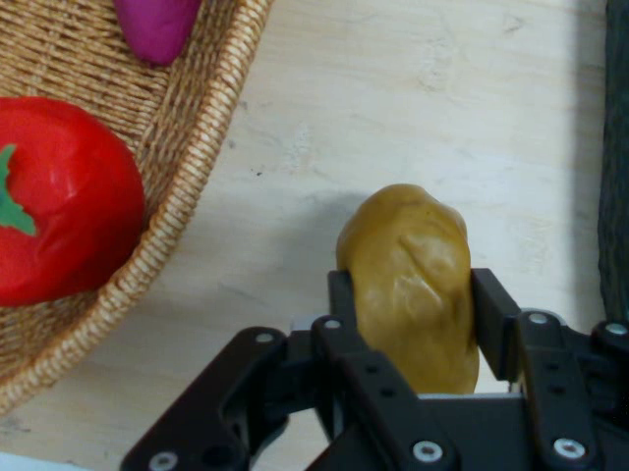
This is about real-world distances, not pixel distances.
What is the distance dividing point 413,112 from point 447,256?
10.1 cm

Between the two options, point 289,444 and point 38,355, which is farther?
point 289,444

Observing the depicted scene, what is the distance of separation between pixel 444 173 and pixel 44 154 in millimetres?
160

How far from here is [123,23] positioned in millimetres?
237

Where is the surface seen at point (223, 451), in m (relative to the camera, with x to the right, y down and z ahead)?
(-0.016, 0.037, 0.102)

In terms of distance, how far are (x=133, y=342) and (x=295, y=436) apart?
0.264ft

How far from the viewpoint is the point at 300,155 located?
0.867ft

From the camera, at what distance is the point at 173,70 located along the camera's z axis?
0.857 ft

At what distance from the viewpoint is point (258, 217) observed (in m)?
0.262

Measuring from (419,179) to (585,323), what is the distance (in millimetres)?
94

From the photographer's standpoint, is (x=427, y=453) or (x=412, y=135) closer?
(x=427, y=453)

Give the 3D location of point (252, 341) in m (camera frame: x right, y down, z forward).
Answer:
(-0.015, 0.026, 0.143)

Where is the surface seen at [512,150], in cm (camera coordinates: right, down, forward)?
(8.7, -3.7, 26.3)

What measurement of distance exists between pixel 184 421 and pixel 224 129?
11.1cm

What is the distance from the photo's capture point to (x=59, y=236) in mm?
192

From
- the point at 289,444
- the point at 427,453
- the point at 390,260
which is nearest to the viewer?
the point at 427,453

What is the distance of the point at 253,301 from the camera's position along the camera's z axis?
259 mm

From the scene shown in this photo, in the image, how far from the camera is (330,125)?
0.871 ft

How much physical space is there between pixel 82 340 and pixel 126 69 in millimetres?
132

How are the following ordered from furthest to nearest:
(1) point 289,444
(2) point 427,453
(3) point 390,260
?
(1) point 289,444, (3) point 390,260, (2) point 427,453

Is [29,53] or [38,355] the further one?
[29,53]

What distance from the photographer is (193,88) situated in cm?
25.7

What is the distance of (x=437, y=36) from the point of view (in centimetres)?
26.9
